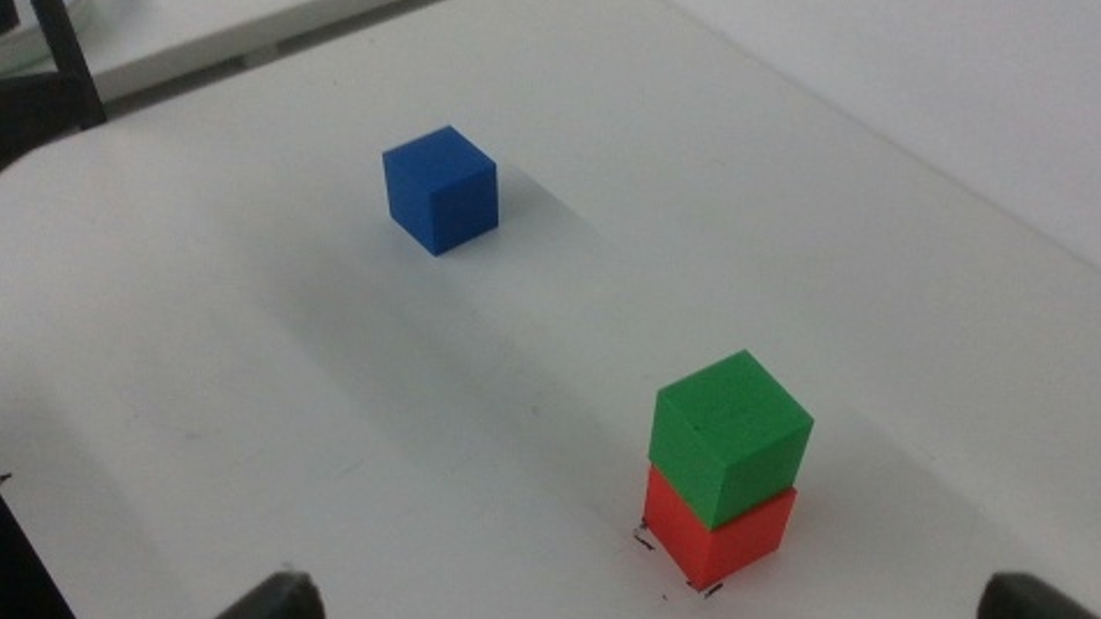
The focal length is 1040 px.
The real width of the green cube located at (728, 434) is roughly 6.4 centimeters.
In terms of distance to the camera, between the blue cube located at (441, 170) and the green cube located at (728, 434) the larger belongs to the blue cube.
